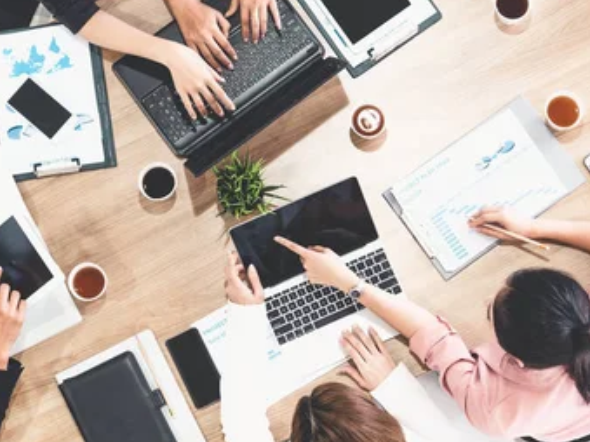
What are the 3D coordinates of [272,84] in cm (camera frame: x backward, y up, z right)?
(-162, 29, -5)

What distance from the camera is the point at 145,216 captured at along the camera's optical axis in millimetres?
1632

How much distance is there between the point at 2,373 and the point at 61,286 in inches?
8.2

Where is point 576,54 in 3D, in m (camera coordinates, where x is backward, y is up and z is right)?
(-1.70, 0.37, 0.63)

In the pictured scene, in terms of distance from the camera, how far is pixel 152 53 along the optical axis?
5.33ft

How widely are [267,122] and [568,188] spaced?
26.6 inches

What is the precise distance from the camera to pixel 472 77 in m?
1.69

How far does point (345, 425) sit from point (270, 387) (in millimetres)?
276

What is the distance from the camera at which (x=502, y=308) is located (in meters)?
1.44

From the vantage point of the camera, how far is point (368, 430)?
137 centimetres

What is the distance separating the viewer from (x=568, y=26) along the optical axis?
67.3 inches

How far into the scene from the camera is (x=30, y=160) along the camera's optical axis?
63.4 inches

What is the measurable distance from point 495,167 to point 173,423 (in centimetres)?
88

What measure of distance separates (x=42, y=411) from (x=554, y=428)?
1.05 metres

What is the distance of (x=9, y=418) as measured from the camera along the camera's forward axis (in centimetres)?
156

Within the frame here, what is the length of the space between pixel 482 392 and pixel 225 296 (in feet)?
1.86

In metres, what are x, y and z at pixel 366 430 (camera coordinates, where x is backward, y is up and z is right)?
(-1.36, -0.37, 0.13)

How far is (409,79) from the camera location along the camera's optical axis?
169 centimetres
